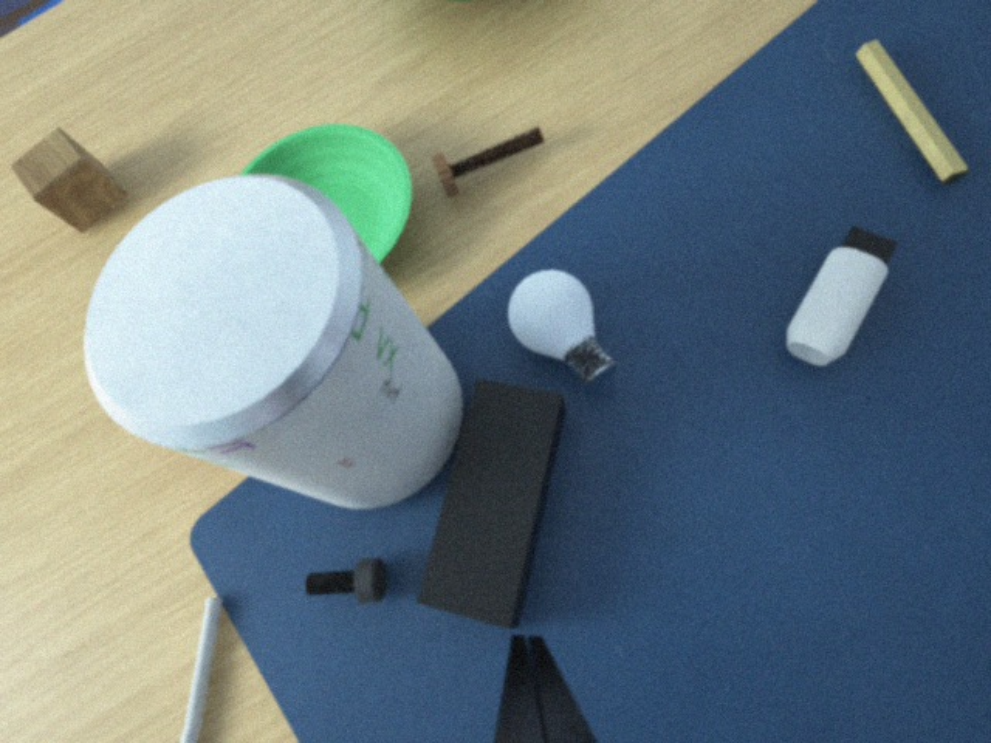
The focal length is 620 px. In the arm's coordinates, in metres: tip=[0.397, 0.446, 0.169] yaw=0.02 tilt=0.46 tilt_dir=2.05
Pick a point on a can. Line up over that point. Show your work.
Can: at (271, 345)
Where the gripper would land: (563, 635)
Gap right in the picture ≈ -0.056 m
Gap up in the picture ≈ 0.064 m
Picture right, in the arm's axes = (cos(yaw), sin(yaw)) = (cos(0.02), sin(0.02)) = (1.000, 0.020)
Picture up, in the arm's axes = (-sin(yaw), cos(yaw)) = (-0.020, 1.000)
Move = gap right · picture right + gap up · picture up = -0.056 · (1.000, 0.020) + 0.064 · (-0.020, 1.000) = (-0.057, 0.063) m
New position = tip + move = (0.397, 0.446) + (-0.057, 0.063) = (0.340, 0.509) m
Length of the move = √((-0.057)² + 0.063²) = 0.085 m
Lined up to begin with (within 0.02 m)? 0.085 ≥ 0.02, so no
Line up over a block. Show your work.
Block: at (494, 503)
Where the gripper would land: (563, 635)
Gap right in the picture ≈ -0.021 m
Gap up in the picture ≈ 0.041 m
Picture right, in the arm's axes = (cos(yaw), sin(yaw)) = (cos(0.02), sin(0.02)) = (1.000, 0.020)
Picture up, in the arm's axes = (-sin(yaw), cos(yaw)) = (-0.020, 1.000)
Move = gap right · picture right + gap up · picture up = -0.021 · (1.000, 0.020) + 0.041 · (-0.020, 1.000) = (-0.022, 0.041) m
New position = tip + move = (0.397, 0.446) + (-0.022, 0.041) = (0.375, 0.487) m
Length of the move = √((-0.022)² + 0.041²) = 0.047 m
Lined up to begin with (within 0.02 m)? 0.047 ≥ 0.02, so no
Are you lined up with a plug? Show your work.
Plug: at (840, 297)
Where the gripper would land: (563, 635)
Gap right in the picture ≈ 0.098 m
Gap up in the picture ≈ 0.112 m
Picture right, in the arm's axes = (cos(yaw), sin(yaw)) = (cos(0.02), sin(0.02)) = (1.000, 0.020)
Picture up, in the arm's axes = (-sin(yaw), cos(yaw)) = (-0.020, 1.000)
Move = gap right · picture right + gap up · picture up = 0.098 · (1.000, 0.020) + 0.112 · (-0.020, 1.000) = (0.096, 0.114) m
New position = tip + move = (0.397, 0.446) + (0.096, 0.114) = (0.493, 0.560) m
Length of the move = √(0.096² + 0.114²) = 0.149 m
Lined up (within 0.02 m)? 0.149 ≥ 0.02, so no
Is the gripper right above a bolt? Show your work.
Bolt: at (349, 582)
Where the gripper would land: (563, 635)
Gap right in the picture ≈ -0.074 m
Gap up in the picture ≈ 0.015 m
Picture right, in the arm's axes = (cos(yaw), sin(yaw)) = (cos(0.02), sin(0.02)) = (1.000, 0.020)
Picture up, in the arm's axes = (-sin(yaw), cos(yaw)) = (-0.020, 1.000)
Move = gap right · picture right + gap up · picture up = -0.074 · (1.000, 0.020) + 0.015 · (-0.020, 1.000) = (-0.074, 0.014) m
New position = tip + move = (0.397, 0.446) + (-0.074, 0.014) = (0.323, 0.460) m
Length of the move = √((-0.074)² + 0.014²) = 0.075 m
Lined up (within 0.02 m)? 0.075 ≥ 0.02, so no
